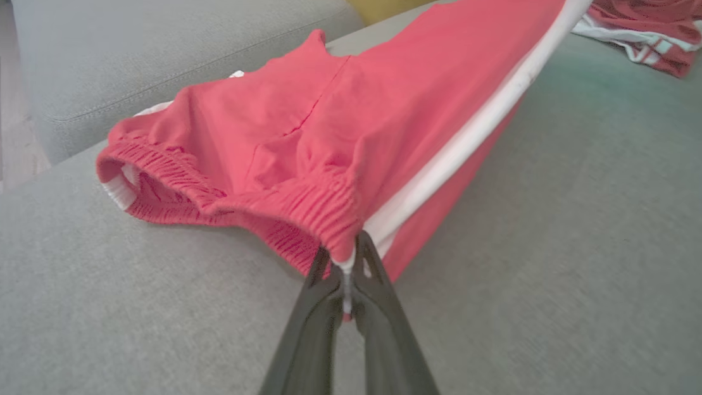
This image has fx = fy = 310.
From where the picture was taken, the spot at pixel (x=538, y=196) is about 0.191 m away.
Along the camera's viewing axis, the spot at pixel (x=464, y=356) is 0.137 m out.
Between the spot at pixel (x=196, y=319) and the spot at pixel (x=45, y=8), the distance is 0.897 m.
